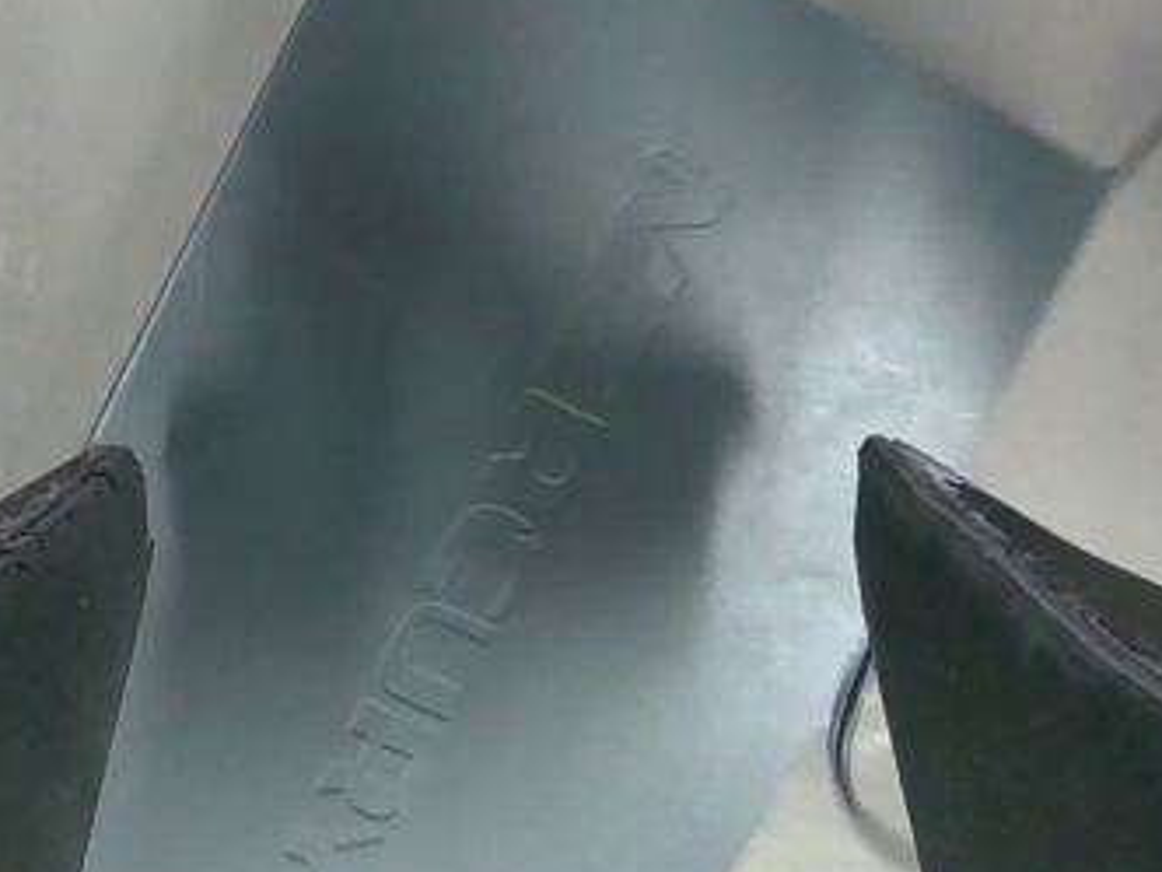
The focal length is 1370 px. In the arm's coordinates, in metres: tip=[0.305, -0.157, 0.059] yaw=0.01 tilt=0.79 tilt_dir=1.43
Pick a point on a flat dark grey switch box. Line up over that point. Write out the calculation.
Flat dark grey switch box: pixel (572, 478)
Going straight down, the gripper lands at: (478, 449)
Offset right in the image ≈ 0.011 m
Offset up in the image ≈ -0.004 m
Image right, in the arm's axes = (cos(yaw), sin(yaw)) = (cos(0.01), sin(0.01)) = (1.000, 0.010)
Image up, in the arm's axes = (-sin(yaw), cos(yaw)) = (-0.010, 1.000)
Move = offset right * image right + offset up * image up = 0.011 * (1.000, 0.010) + (-0.004) * (-0.010, 1.000) = (0.011, -0.004) m
Goal = tip + move = (0.305, -0.157) + (0.011, -0.004) = (0.316, -0.161) m
Length of the move = sqrt(0.011^2 + (-0.004)^2) = 0.012 m
Lined up before the move (within 0.02 m)? 0.012 < 0.02, so yes
